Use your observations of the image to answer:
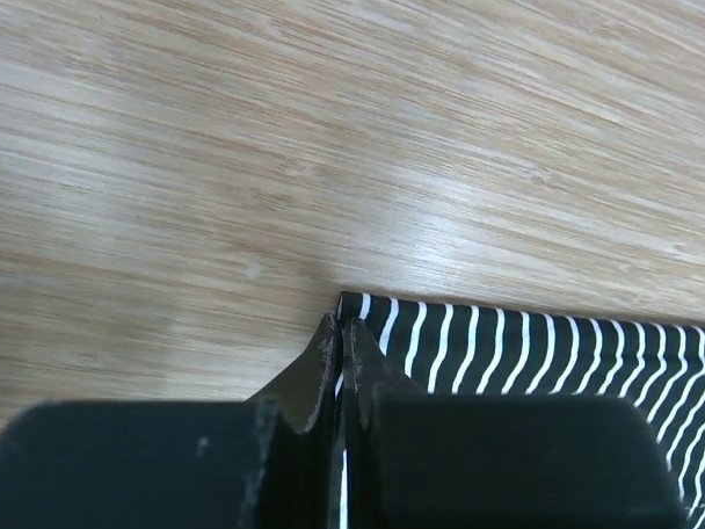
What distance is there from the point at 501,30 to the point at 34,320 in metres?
0.161

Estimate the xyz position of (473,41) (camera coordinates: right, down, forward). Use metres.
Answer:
(0.035, -0.064, 0.130)

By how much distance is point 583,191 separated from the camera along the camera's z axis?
0.502 ft

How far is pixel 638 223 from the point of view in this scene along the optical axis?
16.1 centimetres

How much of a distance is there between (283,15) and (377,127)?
0.038 meters

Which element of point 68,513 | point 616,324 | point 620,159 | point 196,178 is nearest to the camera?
point 68,513

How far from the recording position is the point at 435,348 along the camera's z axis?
0.530 ft

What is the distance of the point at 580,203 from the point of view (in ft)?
0.505

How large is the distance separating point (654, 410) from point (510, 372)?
0.078 meters

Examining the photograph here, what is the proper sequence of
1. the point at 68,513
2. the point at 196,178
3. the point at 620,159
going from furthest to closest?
1. the point at 620,159
2. the point at 196,178
3. the point at 68,513

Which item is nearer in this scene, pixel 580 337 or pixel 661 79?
pixel 661 79

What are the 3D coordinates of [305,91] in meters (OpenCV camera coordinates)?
(-0.013, -0.048, 0.126)

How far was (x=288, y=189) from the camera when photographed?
135mm

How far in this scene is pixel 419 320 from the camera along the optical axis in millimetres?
157

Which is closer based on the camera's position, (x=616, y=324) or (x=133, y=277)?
(x=133, y=277)

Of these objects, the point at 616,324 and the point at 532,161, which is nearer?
the point at 532,161

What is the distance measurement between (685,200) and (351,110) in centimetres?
12.5

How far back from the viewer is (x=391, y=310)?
153 mm

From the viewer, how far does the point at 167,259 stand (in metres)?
0.136

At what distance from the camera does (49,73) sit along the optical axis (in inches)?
4.49

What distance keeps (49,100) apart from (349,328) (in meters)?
0.100

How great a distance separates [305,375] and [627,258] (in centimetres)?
13.4

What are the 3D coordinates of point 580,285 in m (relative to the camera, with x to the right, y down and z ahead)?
(0.084, 0.008, 0.166)
